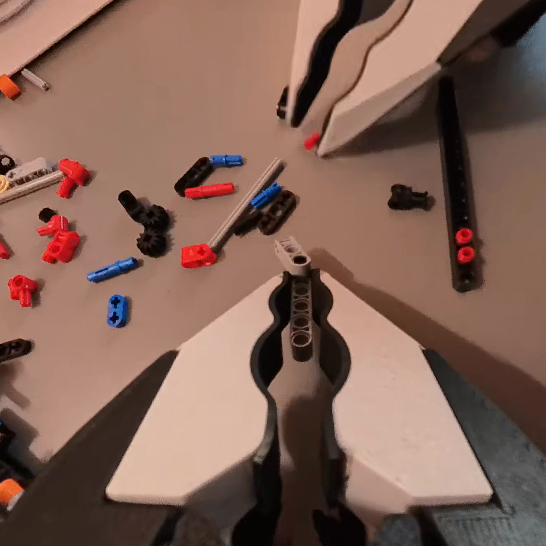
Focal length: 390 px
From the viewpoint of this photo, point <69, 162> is 9 in away.
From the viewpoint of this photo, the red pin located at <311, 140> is 8 in away.
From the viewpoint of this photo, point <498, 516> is 2 in away.
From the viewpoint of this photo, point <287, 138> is 8 in away.
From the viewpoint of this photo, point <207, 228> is 8 in away.
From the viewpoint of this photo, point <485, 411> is 3 in away.
